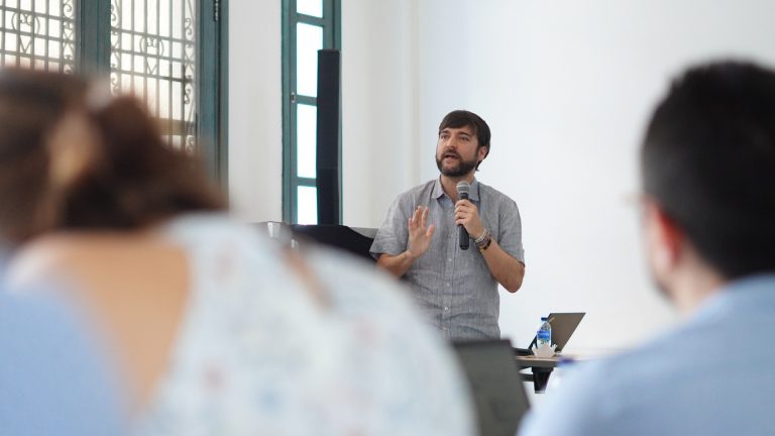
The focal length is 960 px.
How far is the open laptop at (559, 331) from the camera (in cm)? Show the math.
Opposite edges: (516, 353), (585, 313)
Physical span ≈ 37.7 cm
Span in pixels = √((585 - 516)² + (353 - 313)²) = 80 px
Distance from the camera = focal length × physical span / span in pixels = 960 × 37.7 / 80 = 452.4 cm
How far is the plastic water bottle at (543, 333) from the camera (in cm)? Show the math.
Opposite edges: (543, 317), (543, 345)
Physical span ≈ 13.1 cm
Span in pixels = 345 - 317 = 28 px
Distance from the camera = focal length × physical span / span in pixels = 960 × 13.1 / 28 = 449.1 cm
